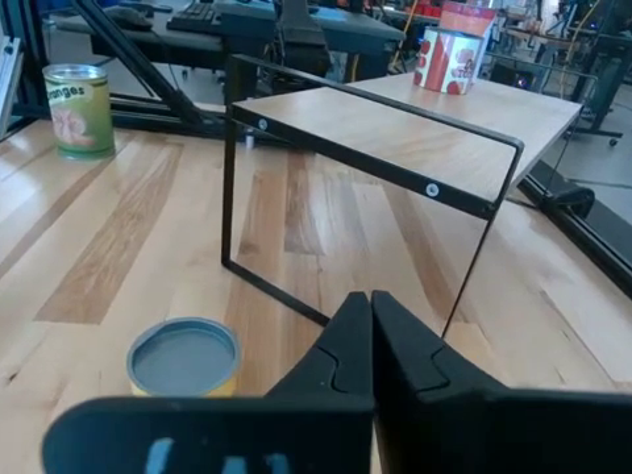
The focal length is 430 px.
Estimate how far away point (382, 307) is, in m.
0.094
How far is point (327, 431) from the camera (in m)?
0.035
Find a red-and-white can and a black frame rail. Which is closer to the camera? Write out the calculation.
Red-and-white can: pixel (449, 53), depth ≈ 44.3 cm
Black frame rail: pixel (241, 117), depth ≈ 31.1 cm
Comparison: 31.1 < 44.3
Closer: black frame rail
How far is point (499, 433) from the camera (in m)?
0.040
